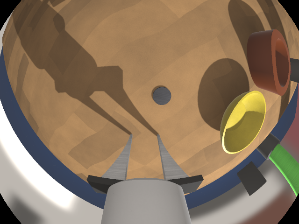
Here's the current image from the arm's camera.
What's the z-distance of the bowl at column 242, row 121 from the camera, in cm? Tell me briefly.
I'd estimate 13.2 cm.

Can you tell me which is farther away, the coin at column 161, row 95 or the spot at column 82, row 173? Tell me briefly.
The farther one is the spot at column 82, row 173.

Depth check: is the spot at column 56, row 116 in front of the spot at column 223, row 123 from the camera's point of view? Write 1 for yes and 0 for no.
0

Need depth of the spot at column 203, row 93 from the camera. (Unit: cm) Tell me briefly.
12.0 cm.

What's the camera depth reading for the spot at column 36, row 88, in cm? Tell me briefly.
11.1 cm or so.

